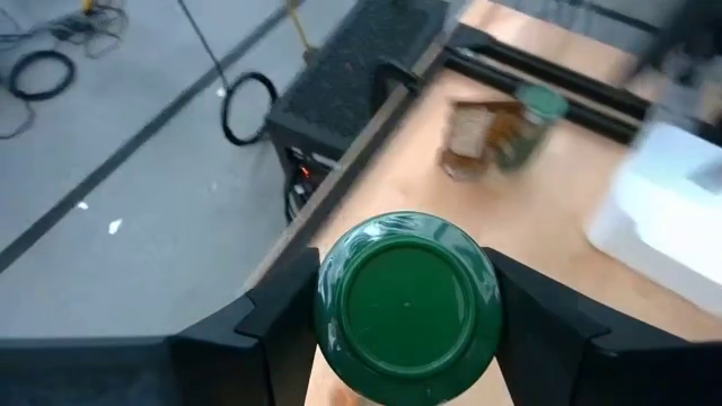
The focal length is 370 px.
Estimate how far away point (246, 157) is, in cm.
147.3
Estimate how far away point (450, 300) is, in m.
0.08
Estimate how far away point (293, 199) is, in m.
1.05
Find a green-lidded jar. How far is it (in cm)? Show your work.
Location: (408, 307)
Edge pixels: (314, 308), (502, 308)
Size in the image = 502 - 314 = 188 px
Real size ≈ 4.3 cm
Depth = focal length × real size / size in the image = 370 × 4.3 / 188 = 8.5 cm
